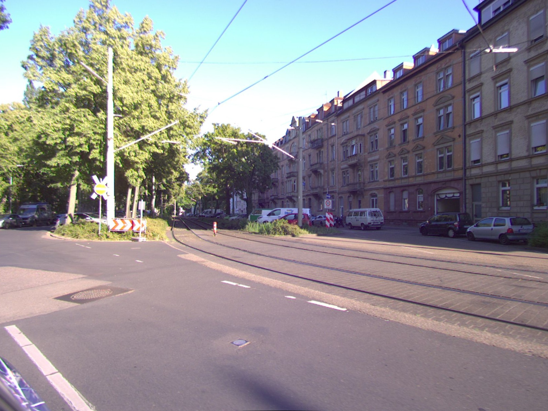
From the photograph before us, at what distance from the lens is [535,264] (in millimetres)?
10033

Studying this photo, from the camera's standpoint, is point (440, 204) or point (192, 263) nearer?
point (192, 263)

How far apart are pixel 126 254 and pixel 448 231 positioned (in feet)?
61.8

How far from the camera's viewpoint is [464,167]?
28.3 meters

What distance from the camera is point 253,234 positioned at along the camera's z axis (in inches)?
929

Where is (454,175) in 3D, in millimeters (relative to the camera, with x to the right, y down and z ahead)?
(15605, -2533, 29177)

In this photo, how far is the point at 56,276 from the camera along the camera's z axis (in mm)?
8410

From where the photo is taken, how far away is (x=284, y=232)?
68.5ft

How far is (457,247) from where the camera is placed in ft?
55.6

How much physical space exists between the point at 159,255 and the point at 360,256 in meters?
7.34

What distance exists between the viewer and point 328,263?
1040cm

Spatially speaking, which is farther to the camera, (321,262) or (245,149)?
(245,149)

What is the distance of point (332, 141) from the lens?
171ft

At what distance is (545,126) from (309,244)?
1725 cm

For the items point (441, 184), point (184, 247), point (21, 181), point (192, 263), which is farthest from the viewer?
point (21, 181)

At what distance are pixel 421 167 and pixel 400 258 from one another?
2669cm

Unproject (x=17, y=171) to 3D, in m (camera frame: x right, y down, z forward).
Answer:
(-35.41, -4.62, 48.04)

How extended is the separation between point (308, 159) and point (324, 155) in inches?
291

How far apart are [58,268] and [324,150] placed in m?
48.1

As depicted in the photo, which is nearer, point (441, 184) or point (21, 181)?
point (441, 184)

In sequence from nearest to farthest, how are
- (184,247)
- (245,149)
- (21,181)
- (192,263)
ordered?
(192,263) < (184,247) < (245,149) < (21,181)

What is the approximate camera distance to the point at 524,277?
26.4 ft

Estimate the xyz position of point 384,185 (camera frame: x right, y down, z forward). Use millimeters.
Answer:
(12803, -2204, 39201)
